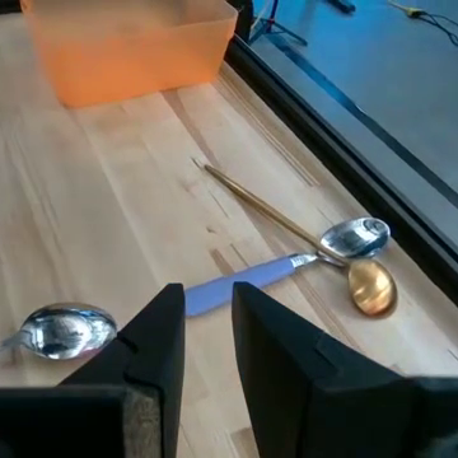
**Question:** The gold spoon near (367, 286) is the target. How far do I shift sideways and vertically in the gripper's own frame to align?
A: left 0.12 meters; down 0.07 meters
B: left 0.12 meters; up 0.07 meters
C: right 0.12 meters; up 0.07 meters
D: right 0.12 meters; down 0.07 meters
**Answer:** D

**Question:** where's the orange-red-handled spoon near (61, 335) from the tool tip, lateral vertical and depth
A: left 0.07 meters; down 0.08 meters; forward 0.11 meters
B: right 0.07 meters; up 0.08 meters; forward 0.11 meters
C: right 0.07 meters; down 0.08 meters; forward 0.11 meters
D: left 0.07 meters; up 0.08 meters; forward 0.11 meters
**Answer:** A

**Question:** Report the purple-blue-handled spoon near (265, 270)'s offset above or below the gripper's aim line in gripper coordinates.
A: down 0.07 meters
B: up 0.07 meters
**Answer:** A

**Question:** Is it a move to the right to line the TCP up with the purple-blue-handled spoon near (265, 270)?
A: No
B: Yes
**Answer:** B

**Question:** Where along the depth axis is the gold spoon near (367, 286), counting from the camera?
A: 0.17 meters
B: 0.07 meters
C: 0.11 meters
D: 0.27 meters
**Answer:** D

